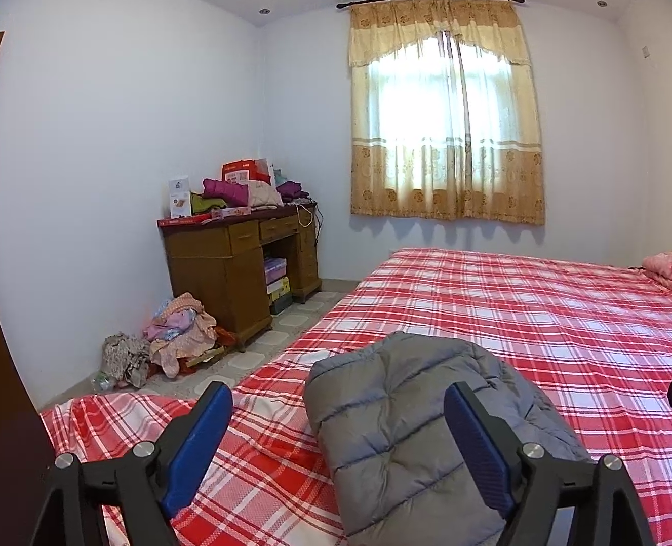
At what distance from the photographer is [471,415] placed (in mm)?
82

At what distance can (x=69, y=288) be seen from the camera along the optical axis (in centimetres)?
117.4

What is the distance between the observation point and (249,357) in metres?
1.653

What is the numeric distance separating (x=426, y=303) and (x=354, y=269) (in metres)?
1.796

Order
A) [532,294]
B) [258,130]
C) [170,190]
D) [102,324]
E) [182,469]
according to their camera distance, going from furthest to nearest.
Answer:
1. [258,130]
2. [170,190]
3. [102,324]
4. [532,294]
5. [182,469]

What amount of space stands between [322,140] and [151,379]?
211.1 centimetres

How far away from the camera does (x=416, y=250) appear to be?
1.461m

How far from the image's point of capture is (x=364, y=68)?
2077mm

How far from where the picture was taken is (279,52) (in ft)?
7.571

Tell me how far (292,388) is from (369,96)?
7.546 feet

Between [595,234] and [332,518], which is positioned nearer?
[332,518]

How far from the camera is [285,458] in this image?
0.315m

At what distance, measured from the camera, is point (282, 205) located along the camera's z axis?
2.078 m

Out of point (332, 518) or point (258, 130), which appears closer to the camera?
point (332, 518)

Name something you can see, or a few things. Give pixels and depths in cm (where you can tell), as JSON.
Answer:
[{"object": "curtained window", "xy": [445, 118]}, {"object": "wooden desk", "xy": [232, 264], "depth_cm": 162.5}]

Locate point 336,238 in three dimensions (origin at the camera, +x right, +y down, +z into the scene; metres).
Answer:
(0.004, -0.280, 2.554)

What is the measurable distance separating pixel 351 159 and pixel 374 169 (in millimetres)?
220

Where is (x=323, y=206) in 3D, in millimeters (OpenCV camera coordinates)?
(-99, -542, 2522)
